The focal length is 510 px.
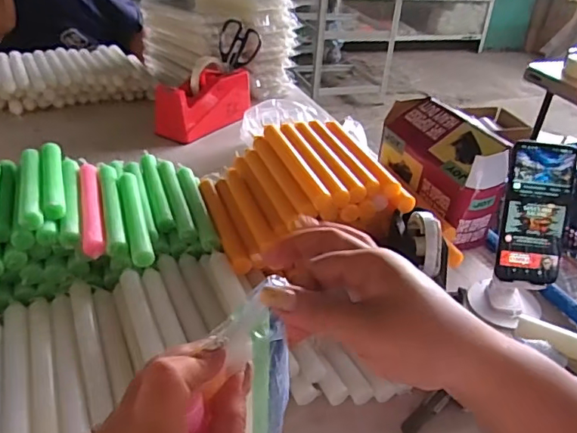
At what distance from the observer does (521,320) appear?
22.93 inches

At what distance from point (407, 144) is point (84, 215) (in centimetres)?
47.2

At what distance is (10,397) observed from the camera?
495 mm

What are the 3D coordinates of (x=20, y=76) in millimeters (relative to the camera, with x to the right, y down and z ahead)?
(-517, -271, 1104)

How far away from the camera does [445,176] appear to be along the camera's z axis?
2.377 feet

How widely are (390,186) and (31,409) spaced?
440 mm

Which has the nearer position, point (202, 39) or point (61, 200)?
point (61, 200)

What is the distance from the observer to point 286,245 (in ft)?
1.044

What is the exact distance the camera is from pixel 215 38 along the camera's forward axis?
110.5 cm

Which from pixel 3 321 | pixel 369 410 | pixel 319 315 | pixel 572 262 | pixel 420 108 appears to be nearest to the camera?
pixel 319 315

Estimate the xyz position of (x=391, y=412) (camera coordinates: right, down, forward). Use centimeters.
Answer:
(10.4, 19.7, 49.4)

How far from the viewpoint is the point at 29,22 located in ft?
6.031

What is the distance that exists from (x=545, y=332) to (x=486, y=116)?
2238 millimetres

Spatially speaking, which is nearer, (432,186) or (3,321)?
(3,321)

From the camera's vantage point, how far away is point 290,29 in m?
1.193

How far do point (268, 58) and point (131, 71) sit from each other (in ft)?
0.951

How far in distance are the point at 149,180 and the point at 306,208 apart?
0.271 m

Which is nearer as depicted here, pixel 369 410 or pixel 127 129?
pixel 369 410

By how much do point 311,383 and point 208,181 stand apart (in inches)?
14.50

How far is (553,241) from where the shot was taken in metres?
0.574

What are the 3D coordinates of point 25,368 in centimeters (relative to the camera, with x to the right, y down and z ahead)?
(-25.2, 14.9, 52.4)

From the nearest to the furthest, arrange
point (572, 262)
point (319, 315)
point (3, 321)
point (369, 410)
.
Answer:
point (319, 315), point (369, 410), point (3, 321), point (572, 262)

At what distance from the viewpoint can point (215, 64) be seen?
3.569ft
